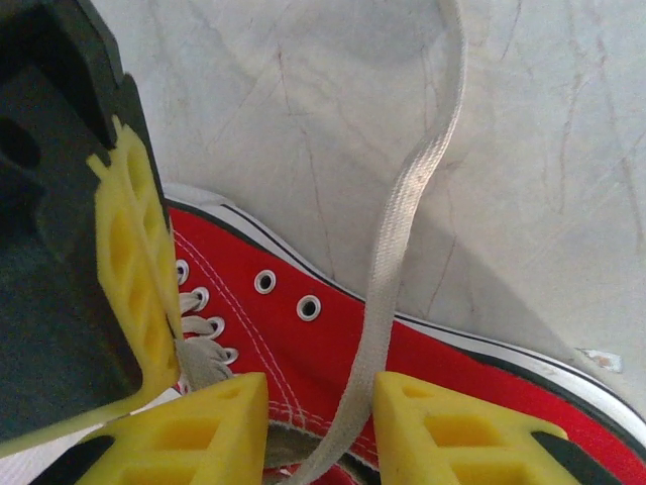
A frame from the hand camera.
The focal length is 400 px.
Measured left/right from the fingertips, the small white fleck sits 8.2 cm right.
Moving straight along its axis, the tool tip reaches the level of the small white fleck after 2.0 cm.
